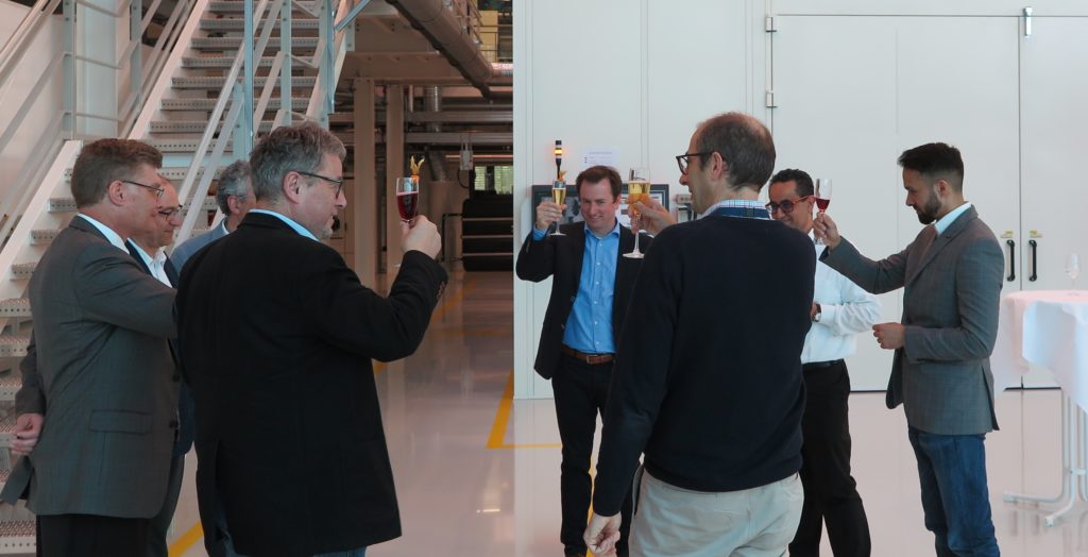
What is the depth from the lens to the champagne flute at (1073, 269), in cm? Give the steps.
Edge pixels: (1073, 253), (1073, 289)
True span across the line of sight: about 19.2 cm
Apparent span = 289 - 253 = 36 px
Focal length: about 1000 px
Distance from the camera = focal length * true span / apparent span = 1000 * 19.2 / 36 = 533.3 cm
